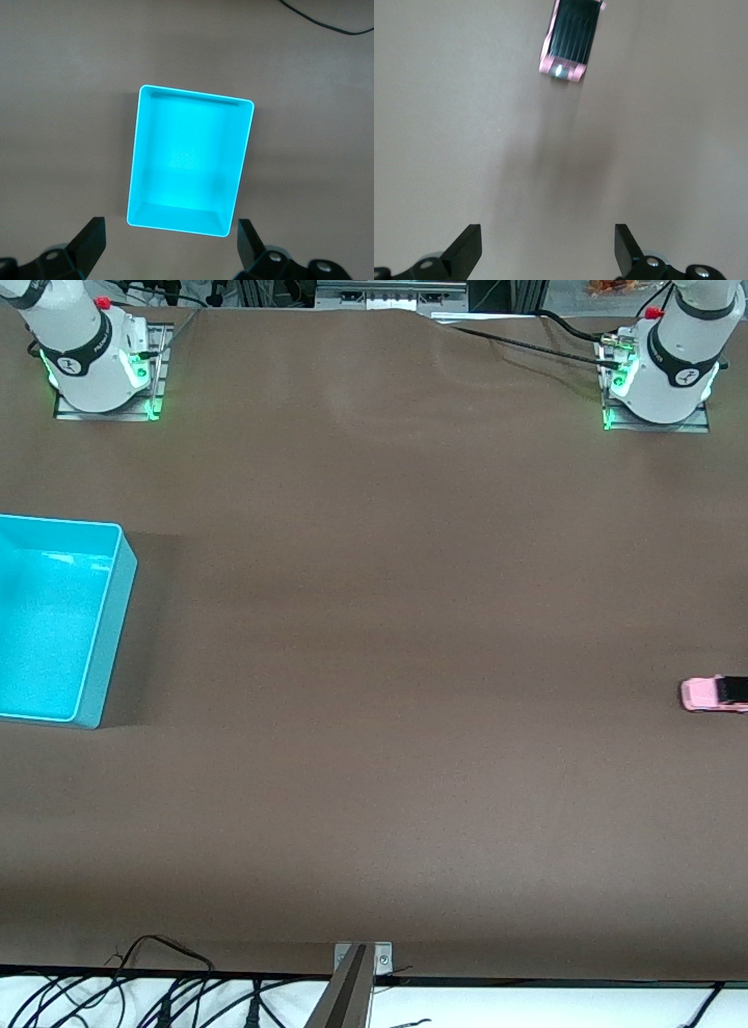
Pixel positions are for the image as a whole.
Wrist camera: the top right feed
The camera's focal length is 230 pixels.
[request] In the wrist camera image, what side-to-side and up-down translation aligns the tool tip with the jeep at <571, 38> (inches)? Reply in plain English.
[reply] In the wrist camera view, aligning the jaws with the jeep at <571, 38> takes a move of 0.8 inches to the right and 6.9 inches up.
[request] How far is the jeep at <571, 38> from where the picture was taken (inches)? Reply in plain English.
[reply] The jeep at <571, 38> appears at a camera distance of 10.4 inches.
